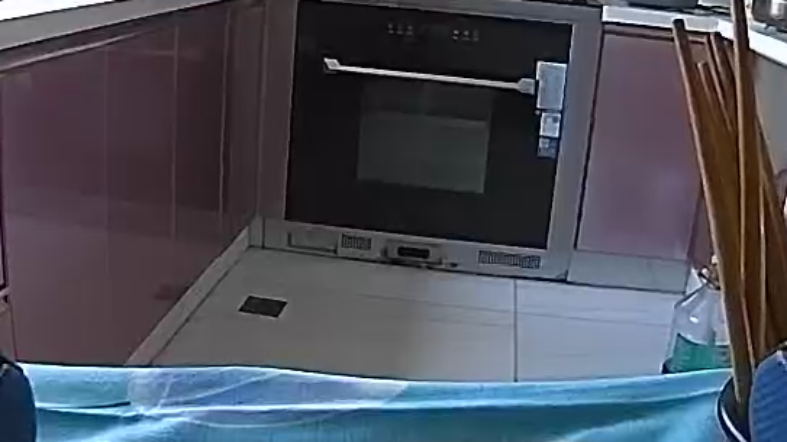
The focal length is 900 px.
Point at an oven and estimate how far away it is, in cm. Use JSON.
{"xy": [435, 112], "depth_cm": 247.3}
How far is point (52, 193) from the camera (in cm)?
131.3
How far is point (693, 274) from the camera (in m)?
2.397
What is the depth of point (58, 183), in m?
1.321
